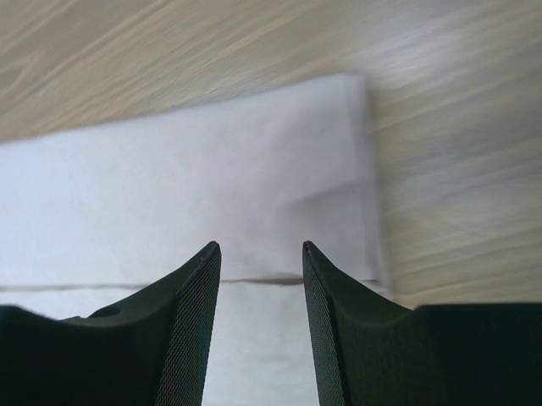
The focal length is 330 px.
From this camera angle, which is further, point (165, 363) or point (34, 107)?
point (34, 107)

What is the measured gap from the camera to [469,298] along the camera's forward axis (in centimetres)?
18.0

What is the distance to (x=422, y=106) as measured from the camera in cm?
15.9

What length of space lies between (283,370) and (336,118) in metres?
0.172

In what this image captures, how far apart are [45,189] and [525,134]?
0.297m

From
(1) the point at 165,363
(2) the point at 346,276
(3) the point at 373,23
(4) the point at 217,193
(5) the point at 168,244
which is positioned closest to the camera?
(1) the point at 165,363

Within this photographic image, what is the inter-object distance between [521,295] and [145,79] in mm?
240

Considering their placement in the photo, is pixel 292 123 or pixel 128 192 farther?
pixel 128 192

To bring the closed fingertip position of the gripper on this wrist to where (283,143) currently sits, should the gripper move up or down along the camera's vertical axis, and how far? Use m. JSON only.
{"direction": "up", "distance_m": 0.053}

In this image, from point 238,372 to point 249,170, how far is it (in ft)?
0.496

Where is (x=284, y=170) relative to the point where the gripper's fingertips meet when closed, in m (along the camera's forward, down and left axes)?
(0.038, -0.039, -0.013)

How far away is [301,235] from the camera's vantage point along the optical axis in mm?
196

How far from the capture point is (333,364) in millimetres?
74

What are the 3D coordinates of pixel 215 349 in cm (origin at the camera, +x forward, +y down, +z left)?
(24.1, 10.6, 4.2)

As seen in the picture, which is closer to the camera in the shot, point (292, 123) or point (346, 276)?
point (346, 276)

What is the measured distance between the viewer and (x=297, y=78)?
0.562ft

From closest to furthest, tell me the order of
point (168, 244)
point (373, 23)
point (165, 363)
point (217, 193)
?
point (165, 363)
point (373, 23)
point (217, 193)
point (168, 244)

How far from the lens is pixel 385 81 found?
0.527ft

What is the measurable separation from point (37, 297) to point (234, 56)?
0.258 metres

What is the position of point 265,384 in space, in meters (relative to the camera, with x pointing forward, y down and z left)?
(0.238, 0.130, 0.006)

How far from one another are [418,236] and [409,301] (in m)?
0.040

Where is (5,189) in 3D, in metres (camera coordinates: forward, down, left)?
(0.251, -0.012, 0.205)

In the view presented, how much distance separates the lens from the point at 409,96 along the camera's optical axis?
0.160 meters

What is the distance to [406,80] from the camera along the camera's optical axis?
158 millimetres

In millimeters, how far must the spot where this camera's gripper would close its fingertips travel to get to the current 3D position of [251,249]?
60

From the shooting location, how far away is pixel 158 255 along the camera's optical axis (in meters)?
0.229

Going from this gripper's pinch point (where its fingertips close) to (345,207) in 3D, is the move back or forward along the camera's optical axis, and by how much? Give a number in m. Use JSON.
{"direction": "forward", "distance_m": 0.035}
